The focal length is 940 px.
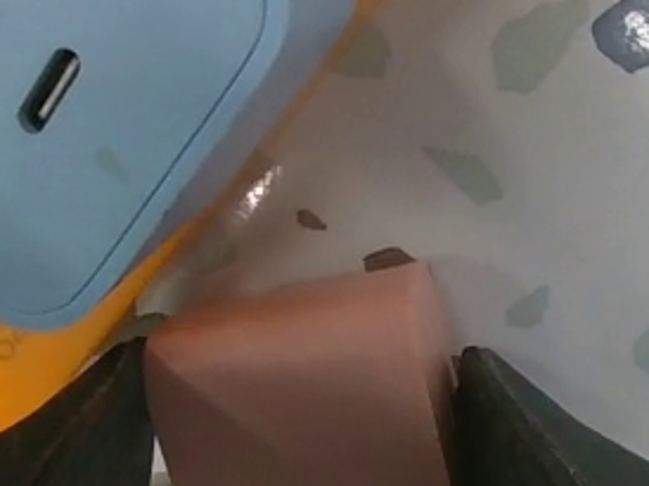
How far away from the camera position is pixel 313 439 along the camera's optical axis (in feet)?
0.434

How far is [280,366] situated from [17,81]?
0.214 ft

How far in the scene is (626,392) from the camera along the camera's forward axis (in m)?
0.150

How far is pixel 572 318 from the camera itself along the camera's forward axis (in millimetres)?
149

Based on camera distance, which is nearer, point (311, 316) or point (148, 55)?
point (148, 55)

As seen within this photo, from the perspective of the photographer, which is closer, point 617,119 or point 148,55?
point 148,55

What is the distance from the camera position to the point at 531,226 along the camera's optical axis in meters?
0.146

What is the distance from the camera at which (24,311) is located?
82mm

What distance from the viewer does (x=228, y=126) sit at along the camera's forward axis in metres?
0.076

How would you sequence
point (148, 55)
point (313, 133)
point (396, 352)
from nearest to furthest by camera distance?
point (148, 55), point (396, 352), point (313, 133)

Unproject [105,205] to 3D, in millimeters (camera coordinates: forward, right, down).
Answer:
(78, -18, -3)

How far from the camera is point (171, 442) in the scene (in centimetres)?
13.6

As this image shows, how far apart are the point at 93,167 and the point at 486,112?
7.9 centimetres

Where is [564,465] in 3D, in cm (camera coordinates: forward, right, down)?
(9.3, 2.4, 2.2)

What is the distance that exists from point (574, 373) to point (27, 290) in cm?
9.8

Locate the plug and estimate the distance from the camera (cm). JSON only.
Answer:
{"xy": [311, 442], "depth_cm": 13.2}

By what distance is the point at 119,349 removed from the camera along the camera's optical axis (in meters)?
0.138
